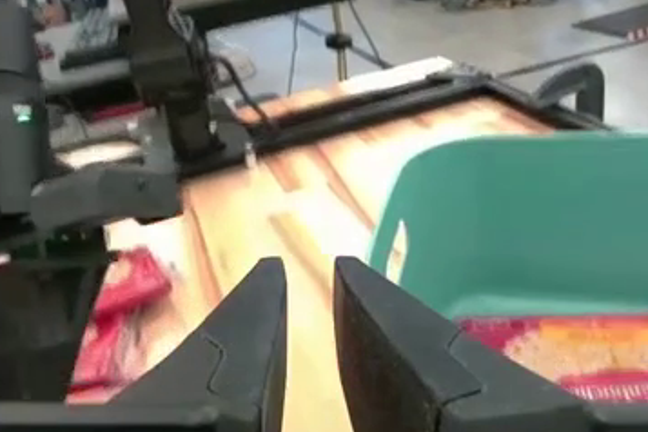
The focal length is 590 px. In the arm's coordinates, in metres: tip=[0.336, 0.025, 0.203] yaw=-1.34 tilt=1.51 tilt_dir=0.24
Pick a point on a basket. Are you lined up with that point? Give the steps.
Basket: at (590, 229)
Where the gripper would land, going straight down: below the picture
Offset right in the picture ~ 0.170 m
Offset up in the picture ~ 0.227 m
Picture right, in the arm's axes = (cos(yaw), sin(yaw)) = (cos(-1.34), sin(-1.34)) = (0.229, -0.973)
Picture up, in the arm's axes = (-sin(yaw), cos(yaw)) = (0.973, 0.229)
Move = offset right * picture right + offset up * picture up = 0.170 * (0.229, -0.973) + 0.227 * (0.973, 0.229) = (0.260, -0.113) m
Target = tip + move = (0.336, 0.025) + (0.260, -0.113) = (0.596, -0.088) m
Length of the move = sqrt(0.260**2 + (-0.113)**2) = 0.283 m
Lined up (within 0.02 m)? 0.283 >= 0.02, so no
